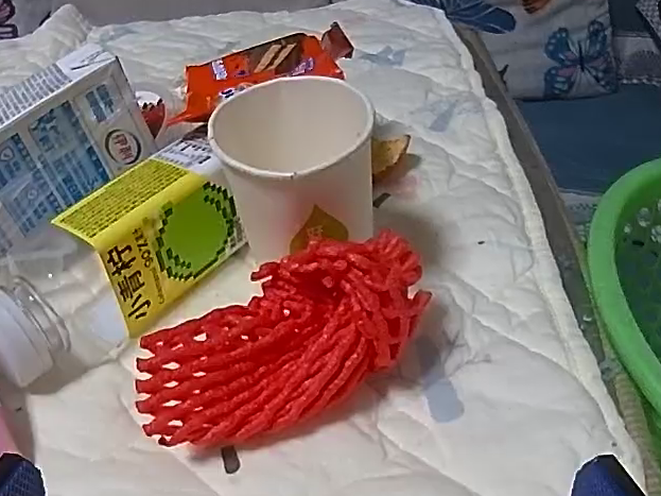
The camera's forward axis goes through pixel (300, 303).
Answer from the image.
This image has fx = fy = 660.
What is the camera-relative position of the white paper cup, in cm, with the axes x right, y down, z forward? -0.6, -6.1, 28.7
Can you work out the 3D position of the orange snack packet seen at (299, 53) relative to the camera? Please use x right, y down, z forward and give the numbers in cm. -0.4, -12.0, 34.0
